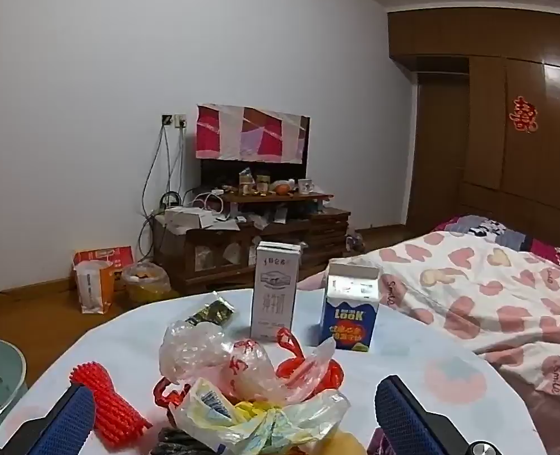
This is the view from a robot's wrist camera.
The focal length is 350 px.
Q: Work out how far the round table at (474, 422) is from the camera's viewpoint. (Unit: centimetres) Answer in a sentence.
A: Its depth is about 30 cm.
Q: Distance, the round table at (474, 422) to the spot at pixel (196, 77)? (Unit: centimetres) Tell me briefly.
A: roughly 239 cm
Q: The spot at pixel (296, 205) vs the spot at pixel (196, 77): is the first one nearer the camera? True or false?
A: False
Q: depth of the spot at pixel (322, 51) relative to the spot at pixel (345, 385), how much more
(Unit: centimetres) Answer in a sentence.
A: It's 252 cm farther away.
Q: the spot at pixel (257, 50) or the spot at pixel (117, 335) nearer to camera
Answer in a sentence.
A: That would be the spot at pixel (117, 335).
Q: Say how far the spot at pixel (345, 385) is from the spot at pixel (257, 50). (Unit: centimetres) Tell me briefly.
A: ~261 cm
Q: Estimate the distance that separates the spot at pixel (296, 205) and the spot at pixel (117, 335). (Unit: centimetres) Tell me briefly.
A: Just about 217 cm.
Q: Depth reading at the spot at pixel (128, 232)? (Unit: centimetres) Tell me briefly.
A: Around 209 cm.
